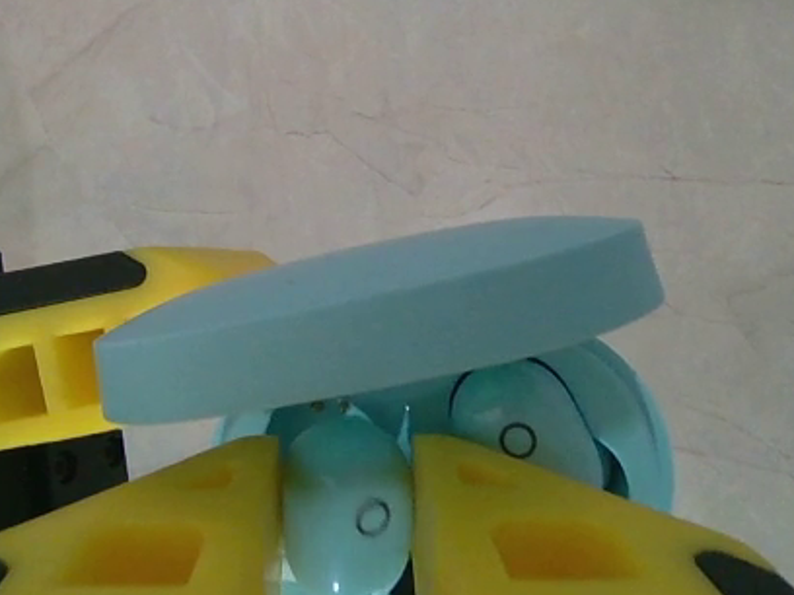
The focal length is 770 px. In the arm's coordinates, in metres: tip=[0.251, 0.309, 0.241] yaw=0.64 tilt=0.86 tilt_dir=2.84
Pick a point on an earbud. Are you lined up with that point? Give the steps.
Earbud: at (345, 520)
Where the gripper would land, going straight down: (343, 475)
Gap right in the image ~ 0.005 m
Gap up in the image ~ -0.004 m
Image right, in the arm's axes = (cos(yaw), sin(yaw)) = (cos(0.64), sin(0.64)) = (0.802, 0.597)
Image up, in the arm's axes = (-sin(yaw), cos(yaw)) = (-0.597, 0.802)
Move = gap right * image right + gap up * image up = 0.005 * (0.802, 0.597) + (-0.004) * (-0.597, 0.802) = (0.006, 0.000) m
Goal = tip + move = (0.251, 0.309) + (0.006, 0.000) = (0.257, 0.309) m
Length of the move = sqrt(0.006**2 + 0.000**2) = 0.006 m
Lined up (within 0.02 m)? 0.006 < 0.02, so yes
